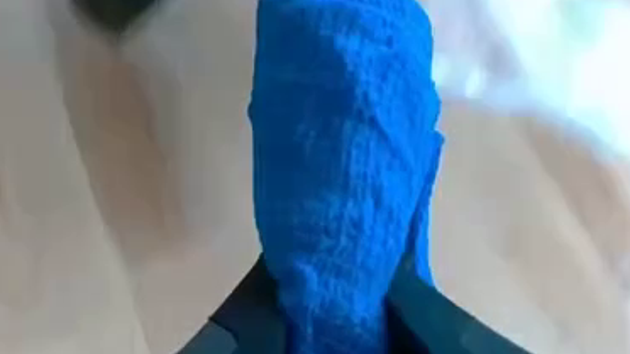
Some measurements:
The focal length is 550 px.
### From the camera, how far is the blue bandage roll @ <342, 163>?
approximately 3.3 inches

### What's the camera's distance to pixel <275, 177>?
approximately 3.5 inches

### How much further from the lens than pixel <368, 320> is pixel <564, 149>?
approximately 6.6 inches

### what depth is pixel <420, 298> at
approximately 3.3 inches

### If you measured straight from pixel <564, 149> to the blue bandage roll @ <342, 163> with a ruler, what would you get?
approximately 7.6 inches

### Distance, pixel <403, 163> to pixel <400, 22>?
approximately 1.0 inches

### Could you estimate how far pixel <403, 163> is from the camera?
approximately 3.5 inches

